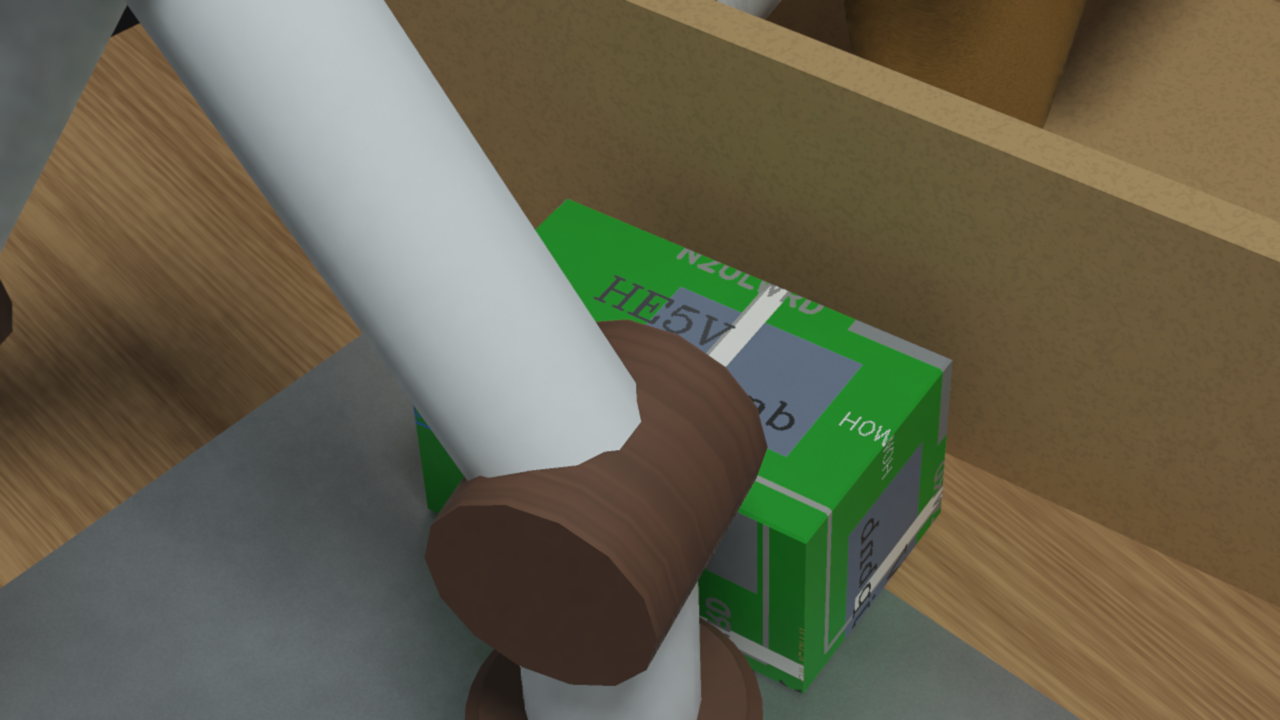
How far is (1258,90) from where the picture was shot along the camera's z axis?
84.2cm

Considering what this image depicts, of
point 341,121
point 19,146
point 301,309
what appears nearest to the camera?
point 341,121

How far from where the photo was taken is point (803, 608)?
64.7 cm

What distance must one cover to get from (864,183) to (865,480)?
3.41 inches

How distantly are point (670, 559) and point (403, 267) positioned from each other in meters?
0.089

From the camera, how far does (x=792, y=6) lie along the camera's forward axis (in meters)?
0.884

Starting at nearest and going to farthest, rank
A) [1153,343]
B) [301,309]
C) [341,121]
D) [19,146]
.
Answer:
[341,121]
[19,146]
[1153,343]
[301,309]

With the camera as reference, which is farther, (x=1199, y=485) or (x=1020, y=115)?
(x=1020, y=115)

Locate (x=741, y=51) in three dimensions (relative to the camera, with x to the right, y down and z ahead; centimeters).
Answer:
(2.8, -8.4, 68.1)

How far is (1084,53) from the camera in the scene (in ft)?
2.820

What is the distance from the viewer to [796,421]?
65.8 cm

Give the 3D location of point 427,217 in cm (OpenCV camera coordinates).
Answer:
(-4.4, -2.9, 51.8)

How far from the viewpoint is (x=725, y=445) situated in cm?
56.9

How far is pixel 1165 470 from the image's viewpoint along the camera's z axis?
2.241 feet

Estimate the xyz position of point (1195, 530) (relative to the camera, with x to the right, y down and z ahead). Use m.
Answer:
(0.153, 0.047, 0.691)

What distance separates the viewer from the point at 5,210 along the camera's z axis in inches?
23.57

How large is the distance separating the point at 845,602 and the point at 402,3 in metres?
0.230

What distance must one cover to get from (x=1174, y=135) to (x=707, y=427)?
1.050ft

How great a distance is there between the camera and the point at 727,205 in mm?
725

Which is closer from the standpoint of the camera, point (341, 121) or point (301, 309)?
point (341, 121)

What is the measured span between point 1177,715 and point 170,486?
0.966 feet

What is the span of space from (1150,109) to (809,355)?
22.0 cm

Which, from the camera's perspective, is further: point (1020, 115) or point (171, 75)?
point (171, 75)
